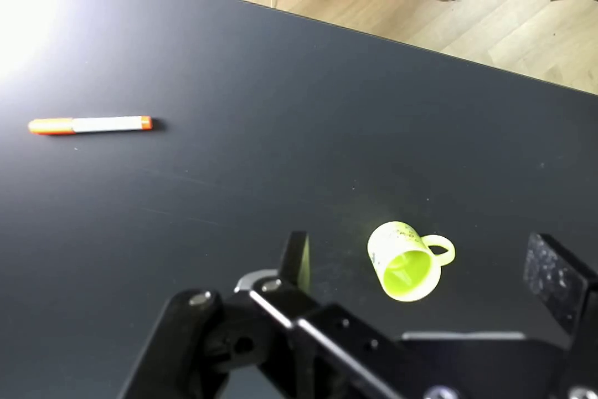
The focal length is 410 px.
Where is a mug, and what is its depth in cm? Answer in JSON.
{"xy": [394, 241], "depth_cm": 56.7}
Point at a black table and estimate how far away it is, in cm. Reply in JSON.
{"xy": [253, 177], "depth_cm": 58.2}
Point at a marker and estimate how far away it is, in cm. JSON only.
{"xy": [91, 126], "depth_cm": 51.3}
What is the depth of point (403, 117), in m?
0.584
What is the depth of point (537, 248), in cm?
15.2
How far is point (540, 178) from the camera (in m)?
0.655
